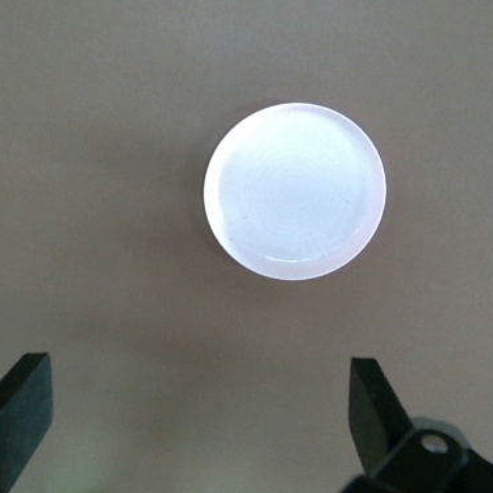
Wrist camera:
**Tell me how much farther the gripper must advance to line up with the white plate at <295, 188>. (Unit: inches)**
14.6 inches

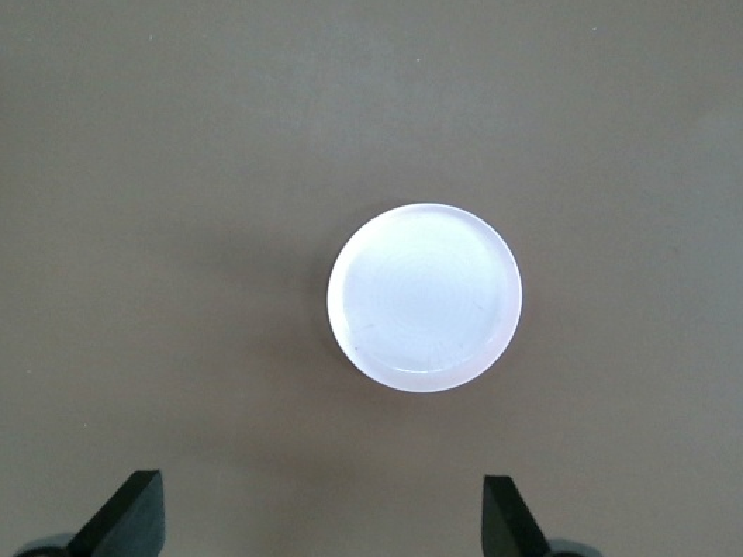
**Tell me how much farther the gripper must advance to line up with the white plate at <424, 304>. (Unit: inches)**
14.6 inches

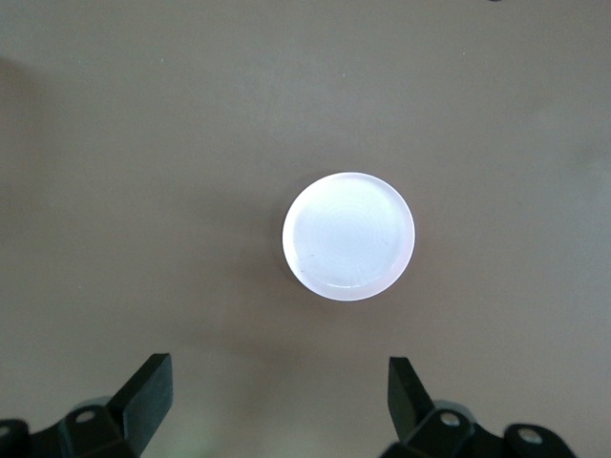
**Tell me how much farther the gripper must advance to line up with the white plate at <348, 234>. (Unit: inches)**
14.6 inches

